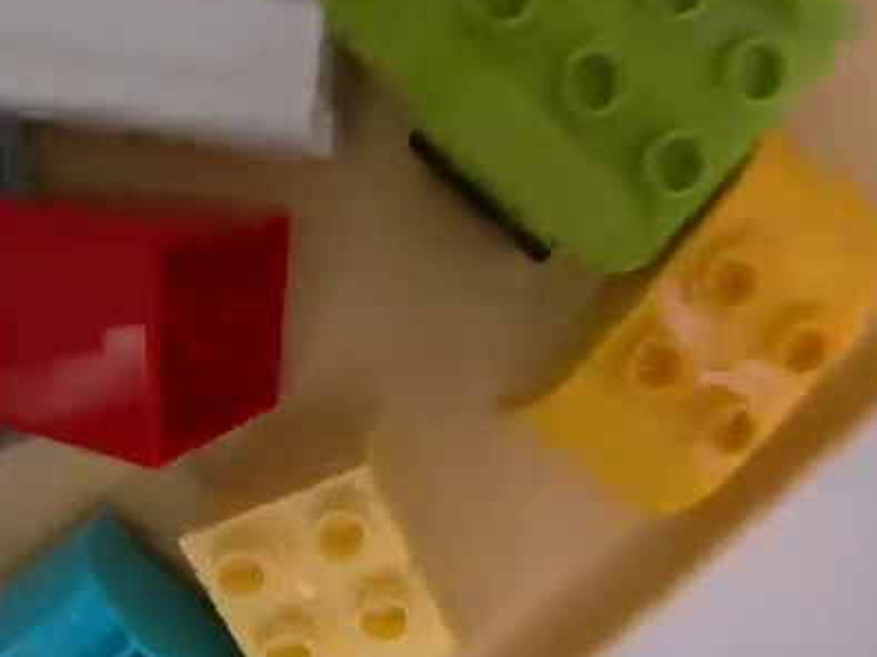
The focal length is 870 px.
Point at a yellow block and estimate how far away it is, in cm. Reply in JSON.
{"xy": [773, 285], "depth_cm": 13.5}
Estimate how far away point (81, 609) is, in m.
0.137
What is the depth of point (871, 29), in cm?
14.3
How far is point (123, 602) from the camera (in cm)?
13.9
